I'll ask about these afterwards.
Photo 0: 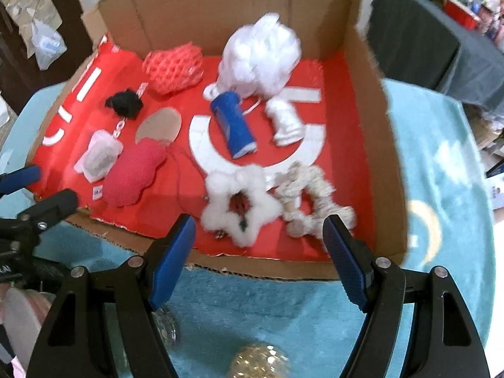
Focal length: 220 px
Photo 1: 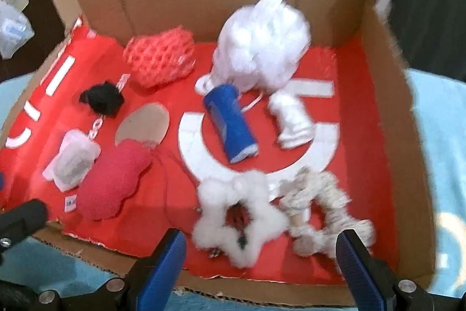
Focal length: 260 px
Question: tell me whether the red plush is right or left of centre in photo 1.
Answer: left

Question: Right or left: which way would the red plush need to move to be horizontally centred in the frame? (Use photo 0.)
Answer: right

